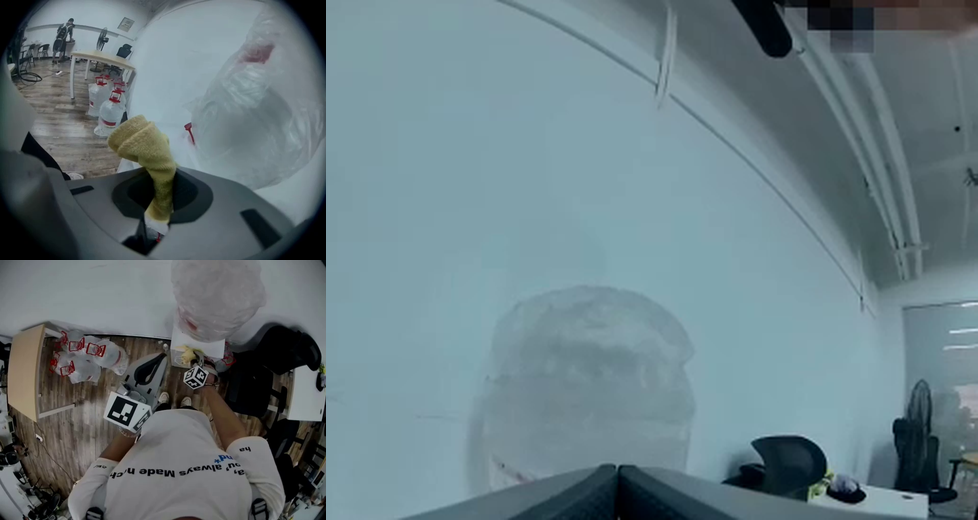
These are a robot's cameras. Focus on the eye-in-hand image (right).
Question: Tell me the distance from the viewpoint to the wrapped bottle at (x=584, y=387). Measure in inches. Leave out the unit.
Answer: 9.4

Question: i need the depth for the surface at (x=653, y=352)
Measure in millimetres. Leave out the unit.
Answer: 282

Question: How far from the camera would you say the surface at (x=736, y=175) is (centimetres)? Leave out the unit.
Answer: 107.8

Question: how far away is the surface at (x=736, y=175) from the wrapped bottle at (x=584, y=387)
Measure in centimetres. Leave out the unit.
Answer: 101.8

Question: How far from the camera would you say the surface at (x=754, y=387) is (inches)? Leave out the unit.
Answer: 33.8

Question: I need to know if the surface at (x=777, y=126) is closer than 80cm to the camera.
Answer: No

